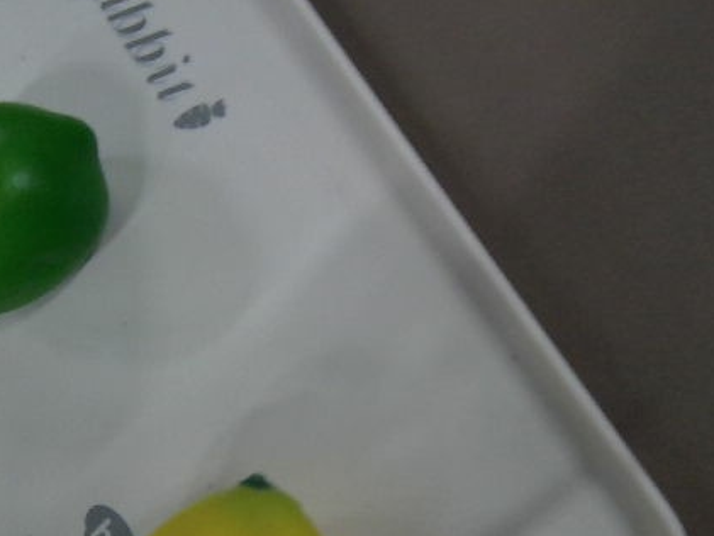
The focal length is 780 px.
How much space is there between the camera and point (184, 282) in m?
0.235

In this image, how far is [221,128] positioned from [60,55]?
63 mm

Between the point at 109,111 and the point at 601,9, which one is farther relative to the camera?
the point at 109,111

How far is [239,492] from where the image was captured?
19.9 centimetres

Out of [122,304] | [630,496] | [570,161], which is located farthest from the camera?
[122,304]

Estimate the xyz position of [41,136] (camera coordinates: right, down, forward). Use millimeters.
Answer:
(-89, -37, 222)

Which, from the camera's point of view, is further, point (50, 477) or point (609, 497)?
point (50, 477)

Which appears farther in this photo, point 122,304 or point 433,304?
point 122,304

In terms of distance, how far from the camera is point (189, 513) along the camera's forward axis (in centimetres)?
19.2

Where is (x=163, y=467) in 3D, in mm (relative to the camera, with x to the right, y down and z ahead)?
(-58, 60, 231)

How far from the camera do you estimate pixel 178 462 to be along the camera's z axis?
23.0 centimetres

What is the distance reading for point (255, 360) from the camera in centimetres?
22.6

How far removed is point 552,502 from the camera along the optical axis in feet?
0.657

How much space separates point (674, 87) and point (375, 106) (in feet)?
0.251

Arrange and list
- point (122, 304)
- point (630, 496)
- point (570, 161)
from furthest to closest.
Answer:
point (122, 304)
point (570, 161)
point (630, 496)

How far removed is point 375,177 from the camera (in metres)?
0.222

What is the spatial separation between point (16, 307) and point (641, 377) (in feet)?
0.595

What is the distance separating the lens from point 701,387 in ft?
0.643

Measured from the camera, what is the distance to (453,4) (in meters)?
0.222

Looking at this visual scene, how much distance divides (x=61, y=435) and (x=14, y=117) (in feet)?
0.316

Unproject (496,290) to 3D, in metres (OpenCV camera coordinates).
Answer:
(0.035, 0.006, 0.199)

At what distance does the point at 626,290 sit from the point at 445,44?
0.084m

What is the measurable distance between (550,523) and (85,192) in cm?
15.9
